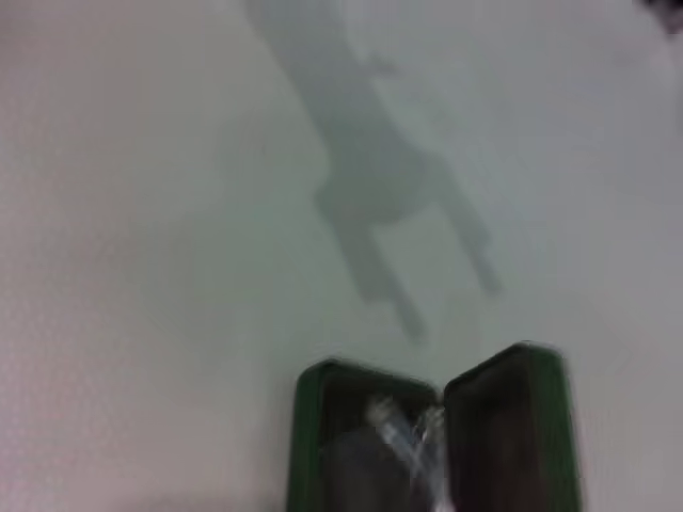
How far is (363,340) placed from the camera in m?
0.282

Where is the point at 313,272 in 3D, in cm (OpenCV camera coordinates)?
(-1.6, 0.7, 28.3)

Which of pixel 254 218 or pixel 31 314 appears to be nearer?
pixel 31 314

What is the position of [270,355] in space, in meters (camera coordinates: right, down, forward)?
(-0.031, 0.038, 0.253)

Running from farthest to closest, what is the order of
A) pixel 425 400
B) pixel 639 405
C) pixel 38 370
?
pixel 639 405, pixel 425 400, pixel 38 370

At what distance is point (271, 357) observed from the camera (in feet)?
0.828

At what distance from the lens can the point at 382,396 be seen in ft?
0.848

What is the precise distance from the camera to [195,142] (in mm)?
275

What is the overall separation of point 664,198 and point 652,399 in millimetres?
193

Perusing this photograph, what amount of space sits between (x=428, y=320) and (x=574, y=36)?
1.148 feet

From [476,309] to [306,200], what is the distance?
0.351ft

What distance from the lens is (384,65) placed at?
1.229 ft

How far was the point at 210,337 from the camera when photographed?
0.790 feet

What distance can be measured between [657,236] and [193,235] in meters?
0.379

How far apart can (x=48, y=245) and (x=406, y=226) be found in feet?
0.566

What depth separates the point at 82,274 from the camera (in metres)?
0.223

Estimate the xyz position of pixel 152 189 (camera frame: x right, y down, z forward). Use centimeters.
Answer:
(-7.7, -2.7, 25.3)

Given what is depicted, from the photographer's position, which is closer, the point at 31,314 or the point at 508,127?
the point at 31,314

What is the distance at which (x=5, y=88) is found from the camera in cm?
23.4

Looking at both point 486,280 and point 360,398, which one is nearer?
point 360,398

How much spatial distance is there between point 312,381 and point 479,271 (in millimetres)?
139

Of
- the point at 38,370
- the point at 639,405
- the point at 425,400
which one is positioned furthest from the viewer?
the point at 639,405

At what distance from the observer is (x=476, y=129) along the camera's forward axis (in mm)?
406
